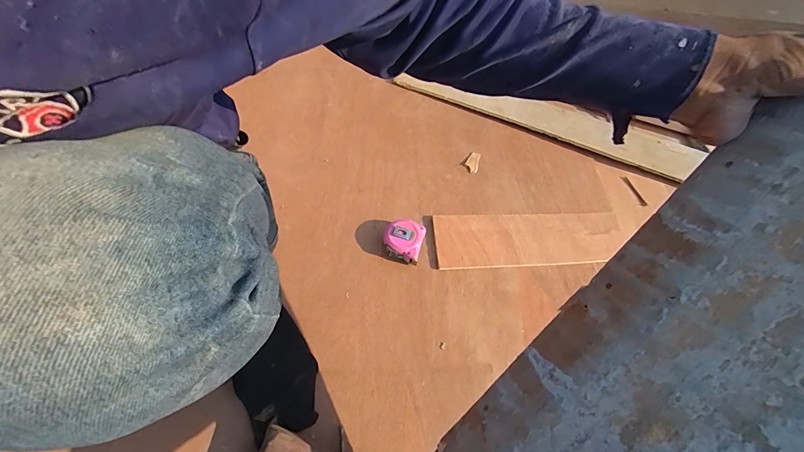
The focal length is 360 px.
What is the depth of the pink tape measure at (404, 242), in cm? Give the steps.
Edges: (409, 219), (397, 259)
Real size: about 7.1 cm
Size in the image = sqrt((409 - 397)^2 + (259 - 219)^2) = 42 px
Depth = focal length * real size / size in the image = 360 * 7.1 / 42 = 60.9 cm
